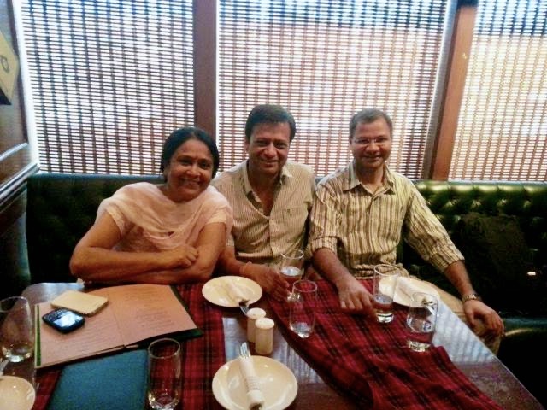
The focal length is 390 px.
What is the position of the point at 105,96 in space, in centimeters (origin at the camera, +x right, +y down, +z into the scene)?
(-103, -66, 240)

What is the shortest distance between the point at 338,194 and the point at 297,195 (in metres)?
0.21

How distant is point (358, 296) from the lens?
1.30 m

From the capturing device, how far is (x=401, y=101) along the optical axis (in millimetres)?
2592

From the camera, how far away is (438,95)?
2592 mm

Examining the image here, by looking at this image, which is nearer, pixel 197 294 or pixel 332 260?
pixel 197 294

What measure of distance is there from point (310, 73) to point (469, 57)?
102 cm

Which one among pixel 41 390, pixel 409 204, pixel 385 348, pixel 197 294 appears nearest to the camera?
pixel 41 390

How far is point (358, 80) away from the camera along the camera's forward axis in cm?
251

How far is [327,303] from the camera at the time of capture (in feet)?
4.42

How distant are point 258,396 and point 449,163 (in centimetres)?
233

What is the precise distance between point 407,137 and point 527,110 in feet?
2.75

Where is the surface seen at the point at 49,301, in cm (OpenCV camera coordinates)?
(-72, 31, 126)

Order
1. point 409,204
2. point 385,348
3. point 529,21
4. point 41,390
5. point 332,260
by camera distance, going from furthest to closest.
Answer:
point 529,21 → point 409,204 → point 332,260 → point 385,348 → point 41,390

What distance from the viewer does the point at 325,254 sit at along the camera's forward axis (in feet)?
6.12

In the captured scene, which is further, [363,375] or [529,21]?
[529,21]

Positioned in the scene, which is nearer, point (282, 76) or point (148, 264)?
point (148, 264)

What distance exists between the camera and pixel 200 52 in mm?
2342

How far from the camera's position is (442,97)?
2557mm

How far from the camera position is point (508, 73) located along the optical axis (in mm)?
2578

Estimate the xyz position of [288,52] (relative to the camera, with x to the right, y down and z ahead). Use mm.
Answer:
(93, -946, 2430)

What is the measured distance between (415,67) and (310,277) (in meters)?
1.59

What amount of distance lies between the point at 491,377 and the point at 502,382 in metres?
0.02
